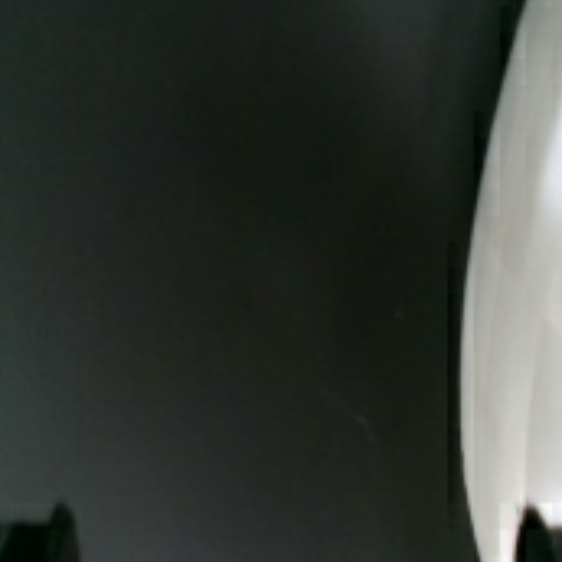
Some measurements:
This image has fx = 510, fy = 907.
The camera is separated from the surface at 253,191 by 10.9 centimeters.
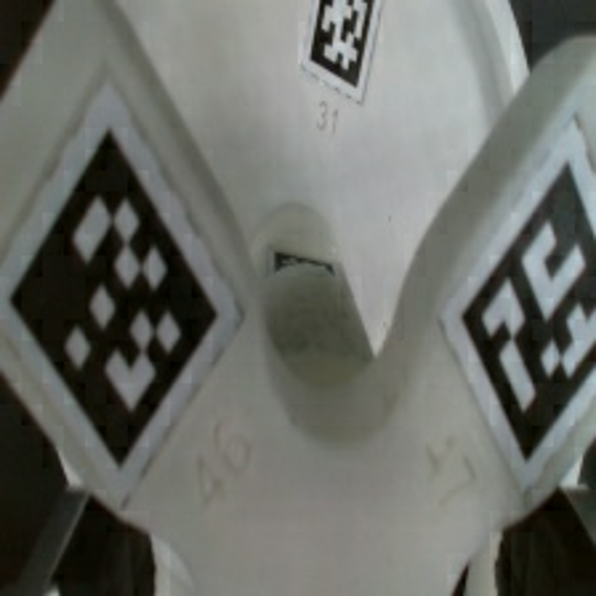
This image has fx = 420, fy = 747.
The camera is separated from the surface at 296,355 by 8.6 centimeters.
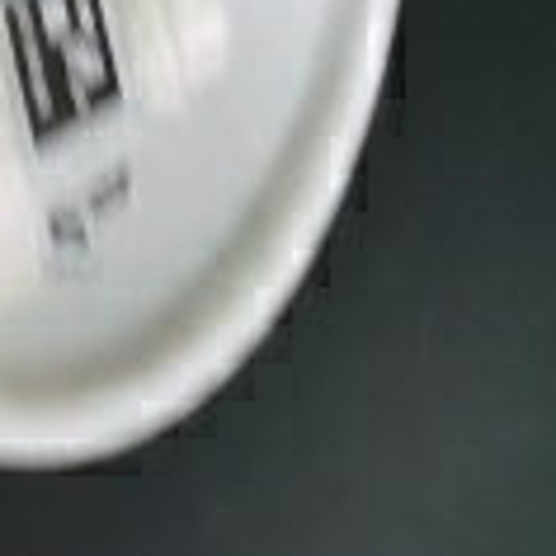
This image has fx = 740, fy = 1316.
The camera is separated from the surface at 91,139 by 15.8 centimeters.
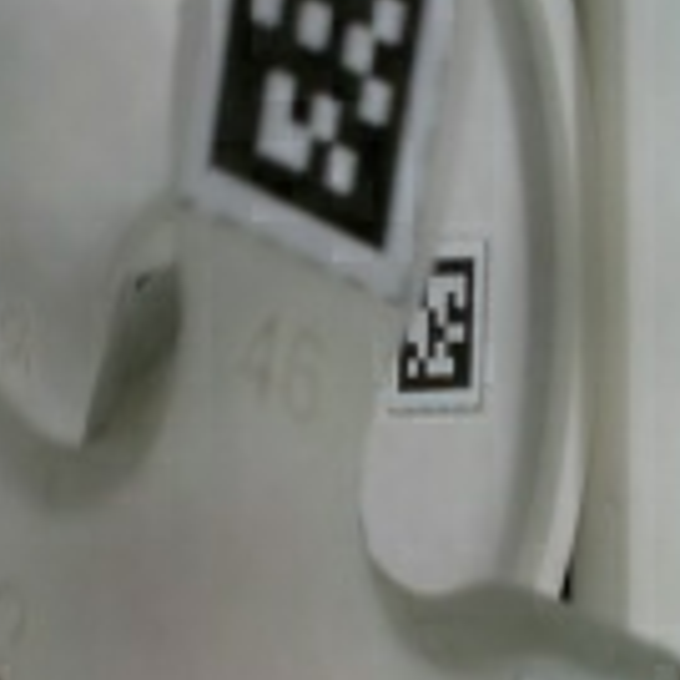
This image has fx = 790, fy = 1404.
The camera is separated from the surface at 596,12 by 19.5 centimeters.
